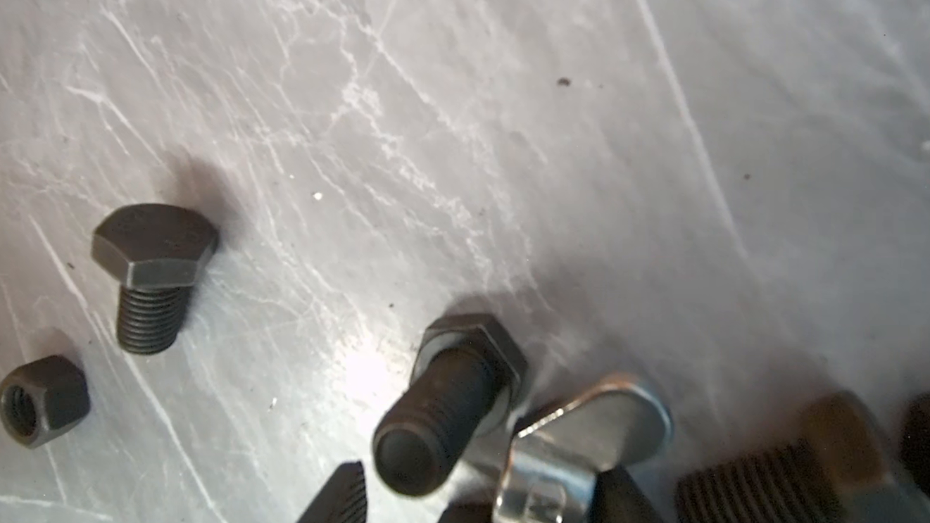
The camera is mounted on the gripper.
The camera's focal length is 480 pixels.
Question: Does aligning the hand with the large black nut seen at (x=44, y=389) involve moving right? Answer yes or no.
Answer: no

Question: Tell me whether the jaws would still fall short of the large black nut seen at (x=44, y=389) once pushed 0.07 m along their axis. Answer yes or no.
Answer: no

